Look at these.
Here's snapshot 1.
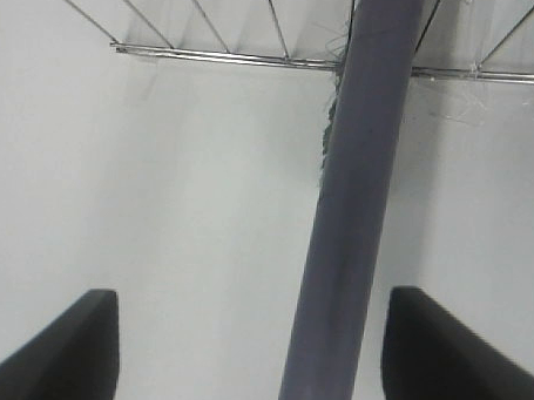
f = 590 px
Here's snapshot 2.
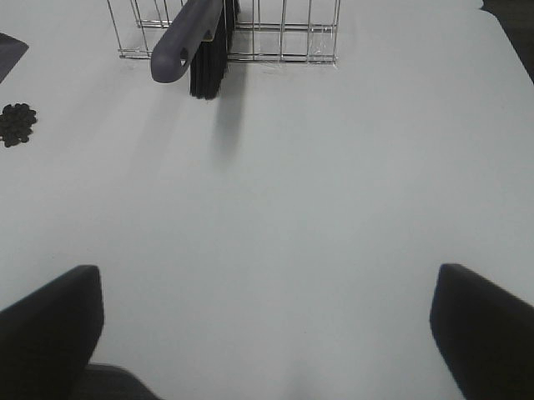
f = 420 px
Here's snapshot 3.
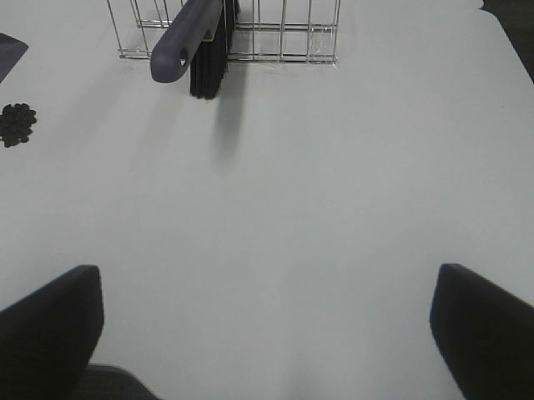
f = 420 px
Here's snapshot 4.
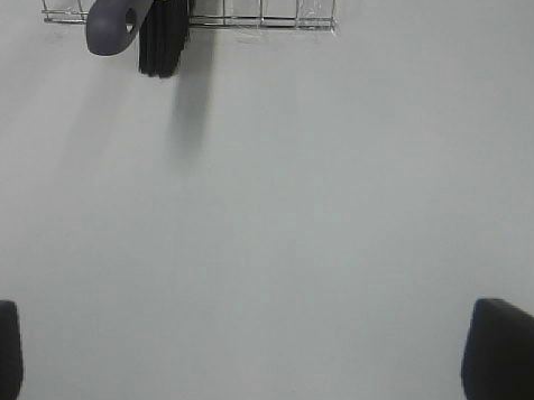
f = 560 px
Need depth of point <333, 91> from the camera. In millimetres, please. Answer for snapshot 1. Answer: 363 mm.
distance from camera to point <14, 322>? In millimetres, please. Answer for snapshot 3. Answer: 84 mm.
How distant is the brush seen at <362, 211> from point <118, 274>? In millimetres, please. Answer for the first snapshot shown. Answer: 204 mm.
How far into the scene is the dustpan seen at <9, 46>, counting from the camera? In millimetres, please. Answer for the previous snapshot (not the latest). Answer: 595 mm.
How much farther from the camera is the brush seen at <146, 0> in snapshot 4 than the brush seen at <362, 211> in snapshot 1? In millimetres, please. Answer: 142 mm.
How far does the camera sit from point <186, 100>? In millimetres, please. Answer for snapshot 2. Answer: 528 mm.
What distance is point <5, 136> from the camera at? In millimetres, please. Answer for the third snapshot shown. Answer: 482 mm.
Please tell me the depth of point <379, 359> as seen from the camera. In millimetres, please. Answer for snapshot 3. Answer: 333 mm.
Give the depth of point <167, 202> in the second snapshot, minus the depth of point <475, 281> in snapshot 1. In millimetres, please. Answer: 75 mm.
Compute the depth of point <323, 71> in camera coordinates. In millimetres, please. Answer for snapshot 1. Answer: 363 mm.
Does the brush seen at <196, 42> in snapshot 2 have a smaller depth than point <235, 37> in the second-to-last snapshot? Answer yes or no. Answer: Yes.
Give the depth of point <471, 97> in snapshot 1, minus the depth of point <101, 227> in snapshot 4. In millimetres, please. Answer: -64 mm.
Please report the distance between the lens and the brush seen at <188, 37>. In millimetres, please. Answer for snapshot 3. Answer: 367 mm.
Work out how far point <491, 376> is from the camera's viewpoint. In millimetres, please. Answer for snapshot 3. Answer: 94 mm.
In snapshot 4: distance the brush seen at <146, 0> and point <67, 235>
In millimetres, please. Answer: 178 mm.
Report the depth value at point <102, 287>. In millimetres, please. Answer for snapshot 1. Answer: 385 mm.
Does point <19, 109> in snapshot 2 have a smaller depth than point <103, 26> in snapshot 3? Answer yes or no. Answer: Yes.
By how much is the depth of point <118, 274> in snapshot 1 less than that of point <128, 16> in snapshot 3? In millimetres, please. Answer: 268 mm.
